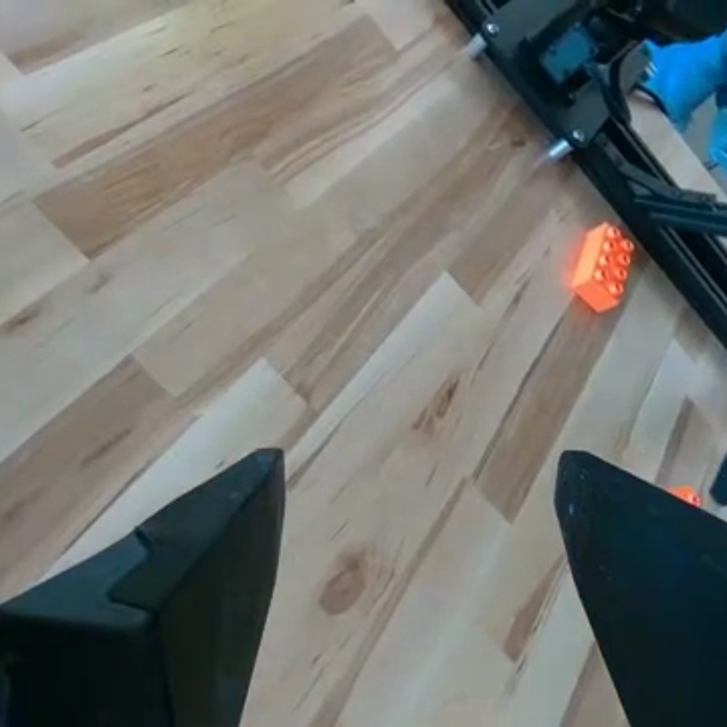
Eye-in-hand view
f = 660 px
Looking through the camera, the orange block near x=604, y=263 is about 48 cm away.
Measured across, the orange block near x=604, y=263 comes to 4 cm.
